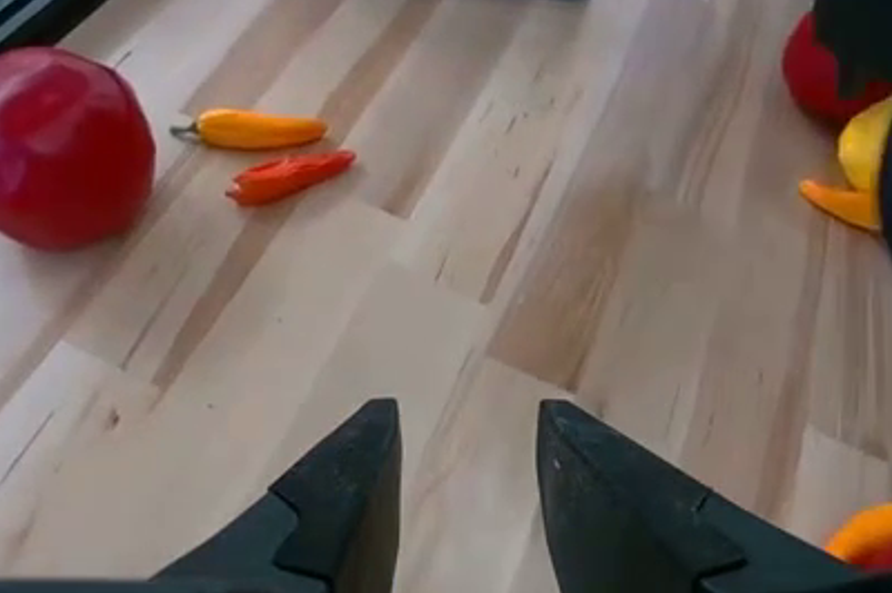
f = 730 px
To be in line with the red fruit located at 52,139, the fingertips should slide five inches to the left.
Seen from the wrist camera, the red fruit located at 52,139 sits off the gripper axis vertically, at one inch up.
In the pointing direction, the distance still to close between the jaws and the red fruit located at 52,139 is six inches.
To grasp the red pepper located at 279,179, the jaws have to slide left.
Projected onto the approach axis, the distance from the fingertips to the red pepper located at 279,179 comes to eight inches.
